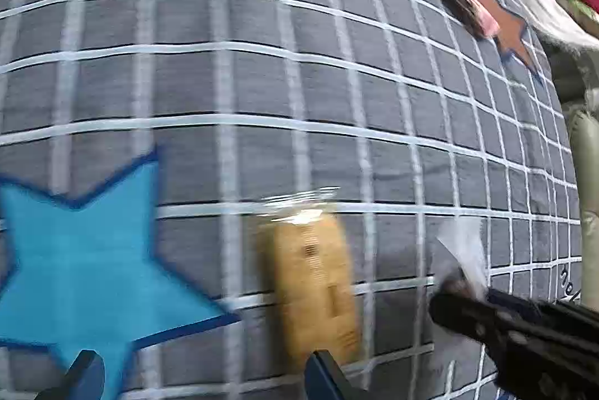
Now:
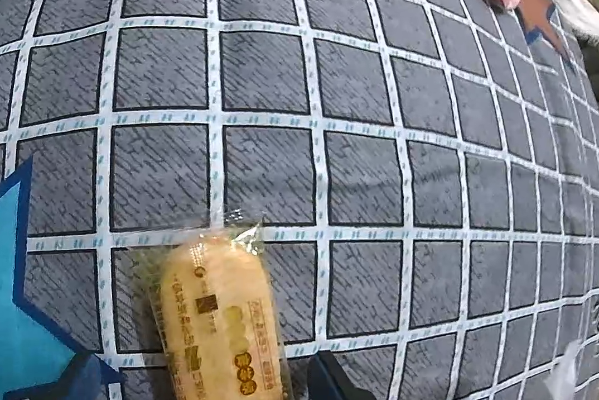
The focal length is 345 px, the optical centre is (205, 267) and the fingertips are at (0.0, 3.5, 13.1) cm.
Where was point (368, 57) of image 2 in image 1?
[389, 85]
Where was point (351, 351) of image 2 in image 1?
[388, 291]
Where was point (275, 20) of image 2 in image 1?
[330, 55]
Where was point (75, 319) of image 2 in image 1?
[204, 271]
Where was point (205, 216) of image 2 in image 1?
[295, 194]
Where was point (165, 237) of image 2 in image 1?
[274, 207]
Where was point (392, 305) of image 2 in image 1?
[413, 259]
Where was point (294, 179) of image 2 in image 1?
[349, 170]
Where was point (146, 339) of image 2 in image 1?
[262, 283]
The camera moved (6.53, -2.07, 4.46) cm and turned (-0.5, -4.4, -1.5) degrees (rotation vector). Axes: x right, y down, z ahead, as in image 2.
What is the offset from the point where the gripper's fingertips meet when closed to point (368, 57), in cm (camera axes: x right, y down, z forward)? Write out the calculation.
In image 1: (389, 85)
Lens distortion: too large to triangulate
Depth ≈ 13.5 cm
Right of the camera ≈ 8.2 cm
Down from the camera ≈ -10.5 cm
Offset = (right, down, depth) − fingertips = (8.2, -10.5, 13.5) − (0.0, 3.5, 13.1) = (8.2, -14.0, 0.4) cm
Between the fingers? no
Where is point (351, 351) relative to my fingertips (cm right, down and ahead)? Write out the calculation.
In image 1: (388, 291)
Lens distortion: too large to triangulate
Depth ≈ 14.1 cm
Right of the camera ≈ 6.5 cm
Down from the camera ≈ 3.7 cm
Offset = (right, down, depth) − fingertips = (6.5, 3.7, 14.1) − (0.0, 3.5, 13.1) = (6.5, 0.2, 1.0) cm
Between the fingers? no
